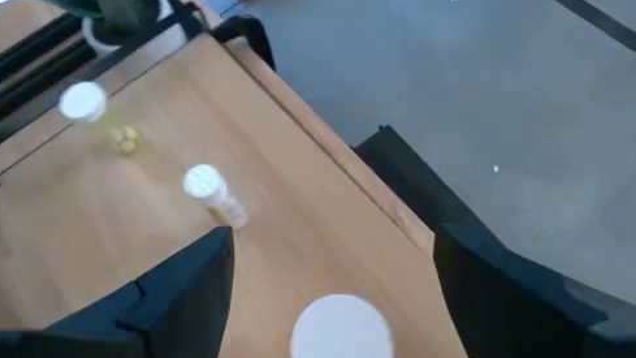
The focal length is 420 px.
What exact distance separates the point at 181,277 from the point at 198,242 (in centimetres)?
1.9

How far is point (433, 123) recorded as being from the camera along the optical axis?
4.518 feet

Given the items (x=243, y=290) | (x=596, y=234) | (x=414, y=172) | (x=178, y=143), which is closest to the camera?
(x=243, y=290)

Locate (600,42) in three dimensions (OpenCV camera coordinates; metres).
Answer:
(0.966, -0.469, 1.466)

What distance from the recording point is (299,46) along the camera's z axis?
151.8cm

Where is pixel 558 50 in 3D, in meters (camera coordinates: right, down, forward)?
(0.822, -0.442, 1.459)

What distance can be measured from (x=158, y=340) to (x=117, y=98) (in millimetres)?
301

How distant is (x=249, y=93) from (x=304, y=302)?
15.7 centimetres

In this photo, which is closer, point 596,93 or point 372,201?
point 372,201

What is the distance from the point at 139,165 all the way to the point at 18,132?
10.7 centimetres

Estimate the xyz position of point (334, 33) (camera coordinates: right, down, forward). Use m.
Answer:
(0.060, -0.533, 1.532)

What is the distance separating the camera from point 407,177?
0.824 metres

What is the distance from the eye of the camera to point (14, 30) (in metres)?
0.539

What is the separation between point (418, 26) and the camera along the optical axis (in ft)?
4.997

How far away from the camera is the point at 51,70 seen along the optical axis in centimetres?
50.0

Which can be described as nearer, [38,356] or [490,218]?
[38,356]

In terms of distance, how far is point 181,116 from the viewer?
0.310 m

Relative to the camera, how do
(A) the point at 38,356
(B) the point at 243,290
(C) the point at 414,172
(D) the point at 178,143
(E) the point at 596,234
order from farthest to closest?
(E) the point at 596,234 > (C) the point at 414,172 > (D) the point at 178,143 > (B) the point at 243,290 > (A) the point at 38,356

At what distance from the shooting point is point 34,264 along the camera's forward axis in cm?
42.7

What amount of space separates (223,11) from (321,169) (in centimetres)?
150.7

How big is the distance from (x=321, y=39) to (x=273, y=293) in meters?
1.387

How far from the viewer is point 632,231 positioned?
1.227 metres

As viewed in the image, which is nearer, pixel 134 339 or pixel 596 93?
pixel 134 339
